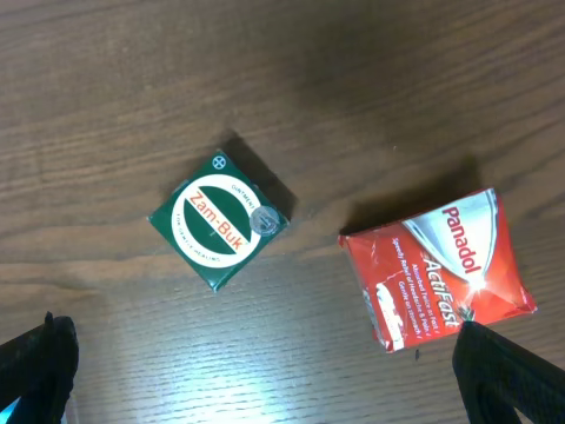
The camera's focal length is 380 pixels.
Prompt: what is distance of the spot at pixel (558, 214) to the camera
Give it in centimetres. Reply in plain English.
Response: The spot at pixel (558, 214) sits 24.3 centimetres from the camera.

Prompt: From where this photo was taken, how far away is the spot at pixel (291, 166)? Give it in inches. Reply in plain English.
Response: In camera coordinates, the spot at pixel (291, 166) has a depth of 10.0 inches.

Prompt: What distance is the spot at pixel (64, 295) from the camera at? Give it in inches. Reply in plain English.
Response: Relative to the camera, the spot at pixel (64, 295) sits at a depth of 10.3 inches.

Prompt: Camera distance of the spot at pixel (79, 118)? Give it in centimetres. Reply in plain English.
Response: Measured from the camera, the spot at pixel (79, 118) is 26.3 centimetres away.

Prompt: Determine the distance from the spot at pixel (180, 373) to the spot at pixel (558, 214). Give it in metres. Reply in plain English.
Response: The distance from the spot at pixel (180, 373) to the spot at pixel (558, 214) is 0.265 metres.

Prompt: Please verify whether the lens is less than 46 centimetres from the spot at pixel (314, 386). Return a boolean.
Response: true

